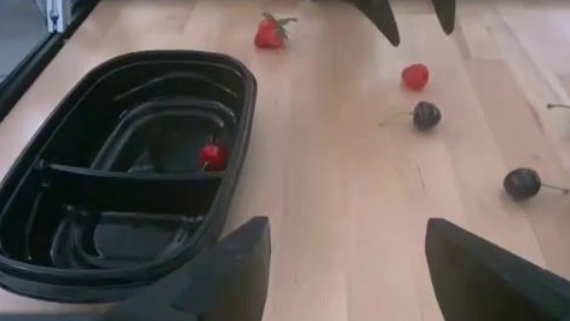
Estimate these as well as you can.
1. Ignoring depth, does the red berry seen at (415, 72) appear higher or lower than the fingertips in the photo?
higher
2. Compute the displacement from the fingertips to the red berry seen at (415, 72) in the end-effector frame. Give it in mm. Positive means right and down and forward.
+97, -21, +322
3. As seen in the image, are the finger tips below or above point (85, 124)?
below
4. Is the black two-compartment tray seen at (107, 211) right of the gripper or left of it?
left
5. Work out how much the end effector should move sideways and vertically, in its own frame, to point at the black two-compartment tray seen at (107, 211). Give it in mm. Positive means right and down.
-165, +69
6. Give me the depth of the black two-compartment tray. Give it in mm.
296
